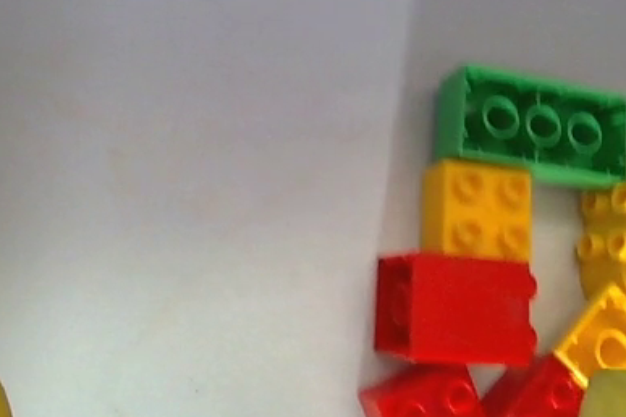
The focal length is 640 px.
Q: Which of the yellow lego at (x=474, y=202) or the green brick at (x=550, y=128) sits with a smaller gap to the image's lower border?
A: The yellow lego.
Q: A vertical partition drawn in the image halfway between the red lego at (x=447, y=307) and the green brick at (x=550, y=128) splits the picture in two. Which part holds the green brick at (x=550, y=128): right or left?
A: Right.
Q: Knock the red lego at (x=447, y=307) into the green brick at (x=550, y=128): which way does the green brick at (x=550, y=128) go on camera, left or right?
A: Right.
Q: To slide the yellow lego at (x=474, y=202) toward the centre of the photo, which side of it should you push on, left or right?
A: Right.
